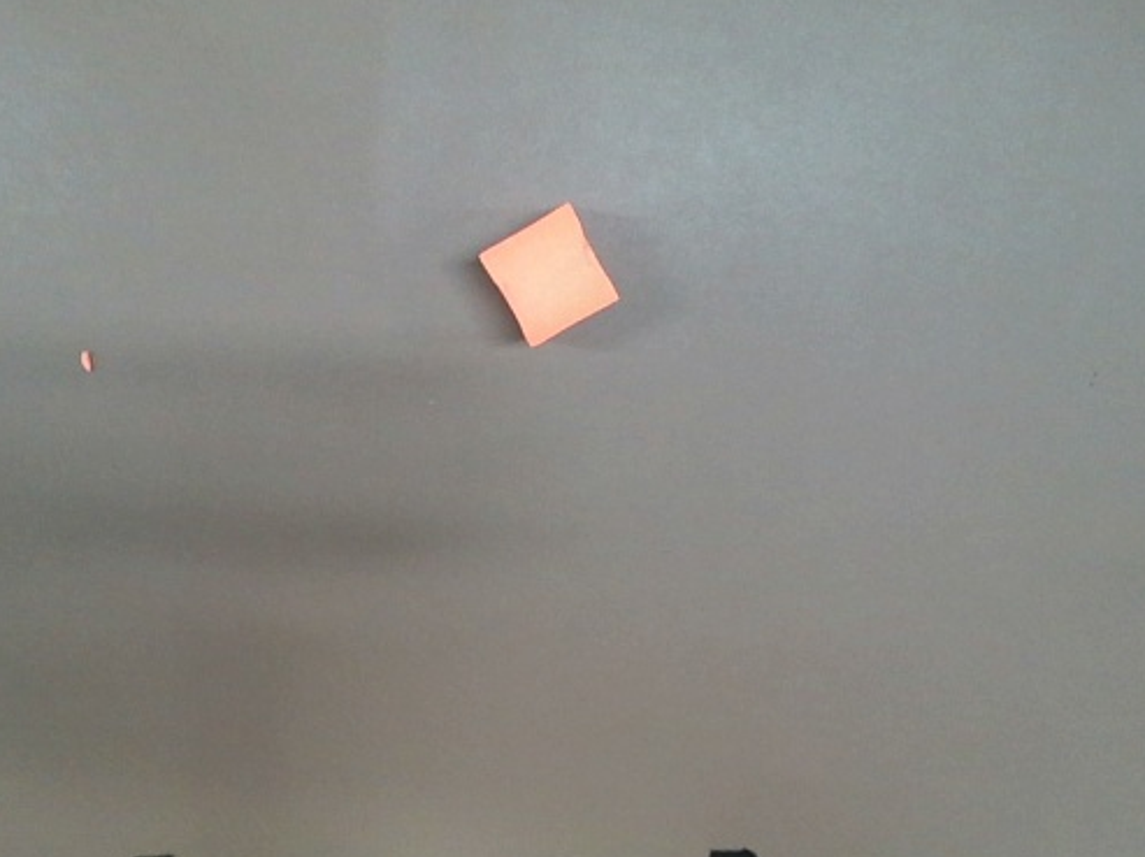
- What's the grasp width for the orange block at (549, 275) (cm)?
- I'd put it at 6.4 centimetres.
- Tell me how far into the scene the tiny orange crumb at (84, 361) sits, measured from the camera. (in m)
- The camera is 0.598 metres from the tiny orange crumb at (84, 361).
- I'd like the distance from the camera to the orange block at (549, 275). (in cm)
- It's about 55.4 centimetres away.
